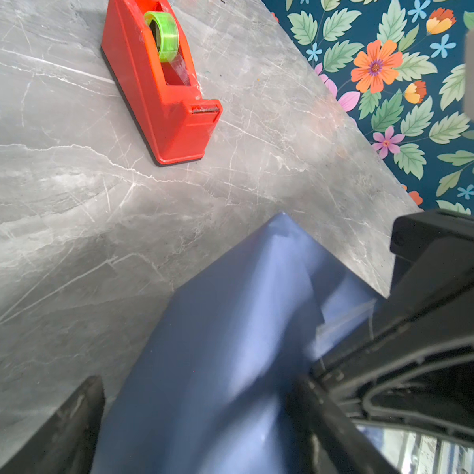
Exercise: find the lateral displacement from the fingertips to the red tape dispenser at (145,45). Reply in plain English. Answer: Should be 46 millimeters left.
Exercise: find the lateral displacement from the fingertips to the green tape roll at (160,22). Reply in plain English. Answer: Should be 32 millimeters left.
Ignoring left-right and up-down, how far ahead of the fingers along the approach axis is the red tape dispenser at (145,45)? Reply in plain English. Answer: About 226 millimeters.
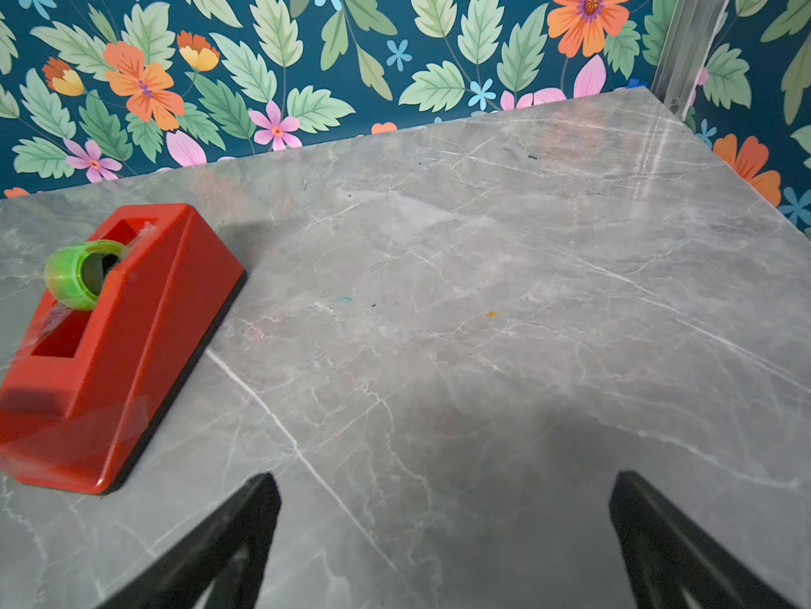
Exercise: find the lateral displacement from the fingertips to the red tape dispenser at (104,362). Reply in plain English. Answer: Should be 167 millimeters left.
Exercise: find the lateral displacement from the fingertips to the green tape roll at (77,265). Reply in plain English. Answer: Should be 192 millimeters left.
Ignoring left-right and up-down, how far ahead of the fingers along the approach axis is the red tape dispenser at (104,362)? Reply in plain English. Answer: About 76 millimeters.
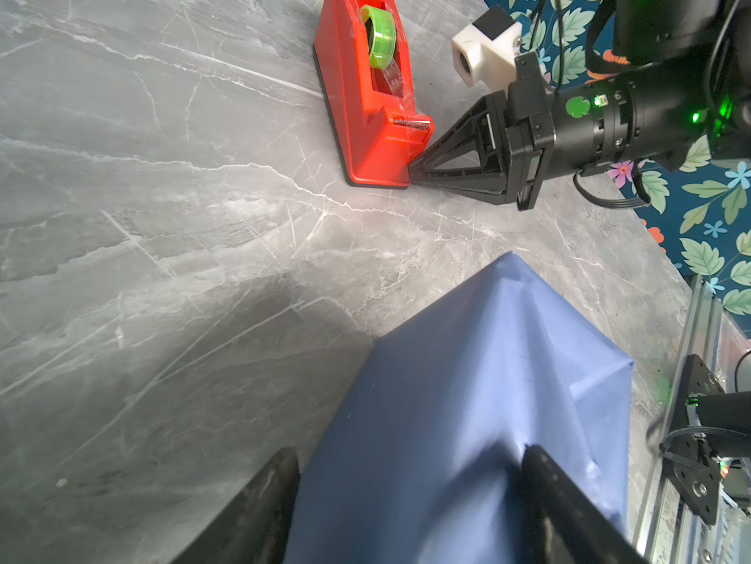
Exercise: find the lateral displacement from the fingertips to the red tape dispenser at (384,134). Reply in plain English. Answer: Should be 17 millimeters left.
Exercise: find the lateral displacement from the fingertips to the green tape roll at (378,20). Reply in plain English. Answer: Should be 22 millimeters left.
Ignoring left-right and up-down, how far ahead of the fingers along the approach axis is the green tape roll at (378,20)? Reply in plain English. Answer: About 246 millimeters.
